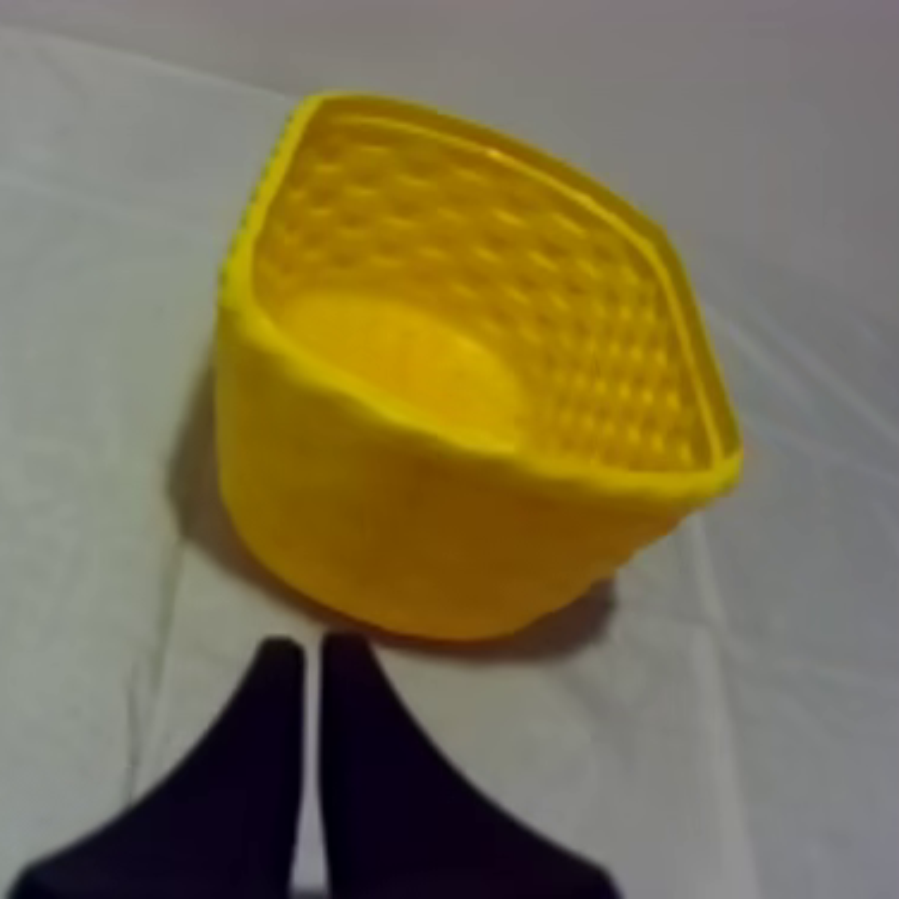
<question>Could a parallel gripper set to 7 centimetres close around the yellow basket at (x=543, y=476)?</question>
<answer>No.</answer>
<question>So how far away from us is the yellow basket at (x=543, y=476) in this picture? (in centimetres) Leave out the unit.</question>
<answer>25.0</answer>
